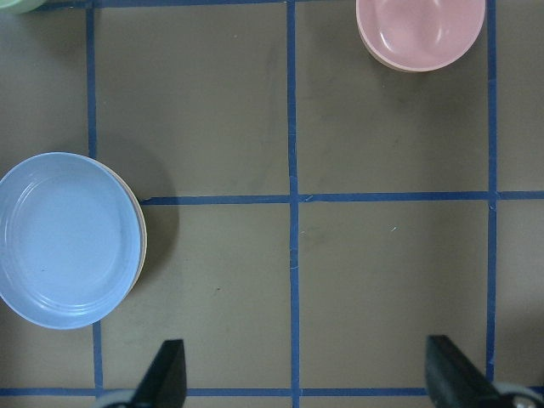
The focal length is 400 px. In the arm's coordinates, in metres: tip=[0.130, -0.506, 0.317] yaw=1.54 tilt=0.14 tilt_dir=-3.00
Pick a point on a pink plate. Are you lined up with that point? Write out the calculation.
Pink plate: at (414, 36)
Going straight down, the gripper lands at: (291, 257)
Gap right in the picture: about 0.150 m
Gap up in the picture: about 0.258 m
Picture right, in the arm's axes = (cos(yaw), sin(yaw)) = (cos(1.54), sin(1.54)) = (0.031, 1.000)
Picture up, in the arm's axes = (-sin(yaw), cos(yaw)) = (-1.000, 0.031)
Move = gap right * picture right + gap up * picture up = 0.150 * (0.031, 1.000) + 0.258 * (-1.000, 0.031) = (-0.253, 0.158) m
Goal = tip + move = (0.130, -0.506) + (-0.253, 0.158) = (-0.123, -0.348) m
Distance to move = sqrt((-0.253)^2 + 0.158^2) = 0.298 m
Lined up (within 0.02 m)? 0.298 >= 0.02, so no
